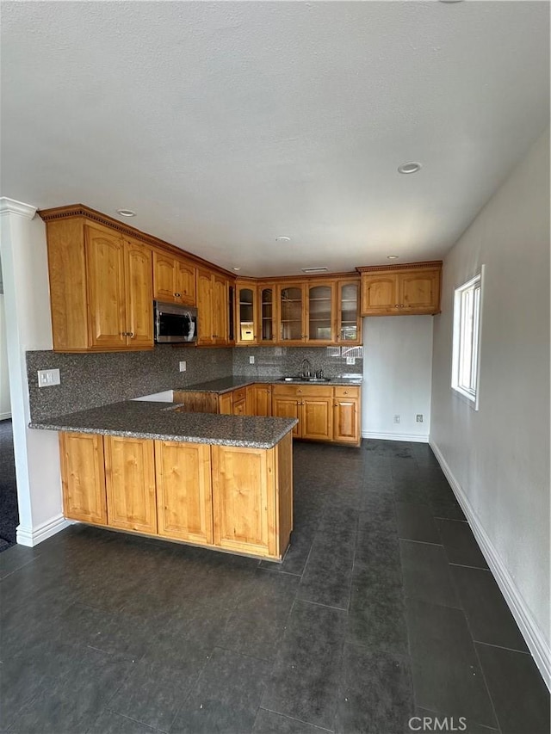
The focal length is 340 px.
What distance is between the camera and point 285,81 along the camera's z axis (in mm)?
1234

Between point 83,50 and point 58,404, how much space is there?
2.23 m

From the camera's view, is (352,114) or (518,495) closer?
(352,114)

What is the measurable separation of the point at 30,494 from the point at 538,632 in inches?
121

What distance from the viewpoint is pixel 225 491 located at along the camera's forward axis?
220 centimetres

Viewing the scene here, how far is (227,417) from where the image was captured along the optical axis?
2568 millimetres

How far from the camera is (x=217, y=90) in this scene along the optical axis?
4.17 feet

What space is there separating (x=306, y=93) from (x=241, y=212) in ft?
4.07

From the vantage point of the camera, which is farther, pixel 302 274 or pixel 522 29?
pixel 302 274

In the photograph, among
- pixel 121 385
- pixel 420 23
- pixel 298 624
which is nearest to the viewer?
pixel 420 23

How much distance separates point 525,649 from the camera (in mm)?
1588

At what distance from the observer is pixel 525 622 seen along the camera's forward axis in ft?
5.37

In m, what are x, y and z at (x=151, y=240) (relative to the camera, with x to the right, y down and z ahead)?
(-1.10, -1.13, 3.02)

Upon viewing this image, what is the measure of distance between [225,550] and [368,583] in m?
0.92

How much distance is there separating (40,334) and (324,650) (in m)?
2.62

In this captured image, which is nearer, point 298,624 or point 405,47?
point 405,47

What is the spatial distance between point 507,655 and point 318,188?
8.60 ft

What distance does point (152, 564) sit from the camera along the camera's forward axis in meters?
2.21

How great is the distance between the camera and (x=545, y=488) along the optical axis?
150cm

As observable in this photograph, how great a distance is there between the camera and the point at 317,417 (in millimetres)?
4656

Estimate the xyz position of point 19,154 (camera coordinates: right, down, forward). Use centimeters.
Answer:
(-127, -106, 169)

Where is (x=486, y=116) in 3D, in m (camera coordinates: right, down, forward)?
(0.89, -1.06, 1.43)

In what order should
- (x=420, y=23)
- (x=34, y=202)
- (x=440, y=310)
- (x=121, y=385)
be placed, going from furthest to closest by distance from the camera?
(x=440, y=310) > (x=121, y=385) > (x=34, y=202) > (x=420, y=23)
